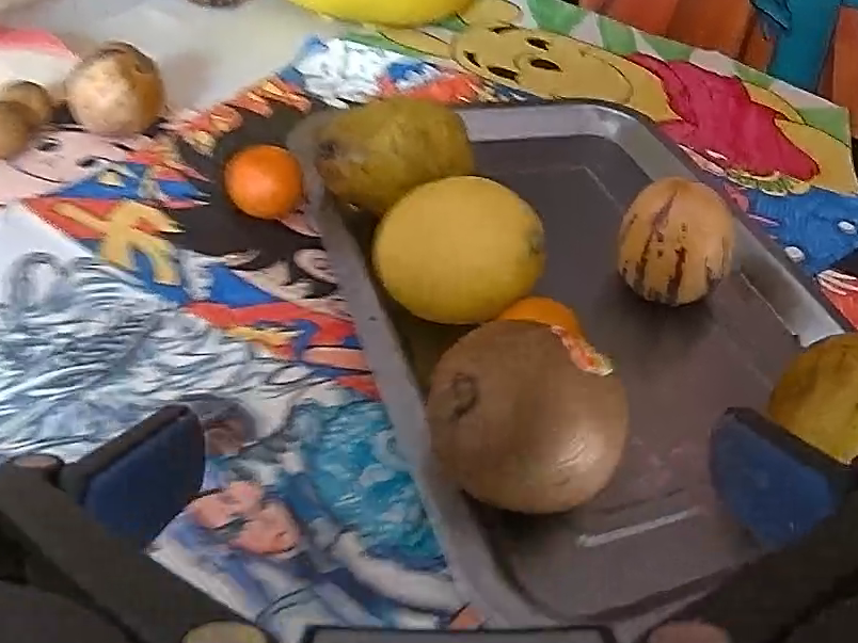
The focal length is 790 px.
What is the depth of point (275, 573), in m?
0.185
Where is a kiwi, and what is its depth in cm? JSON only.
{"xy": [530, 432], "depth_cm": 20.1}
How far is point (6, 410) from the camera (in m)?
0.209
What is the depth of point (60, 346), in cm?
23.4
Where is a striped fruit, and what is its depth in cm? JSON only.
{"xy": [678, 229], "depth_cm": 30.6}
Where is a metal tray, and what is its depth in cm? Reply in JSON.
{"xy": [654, 537], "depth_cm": 22.7}
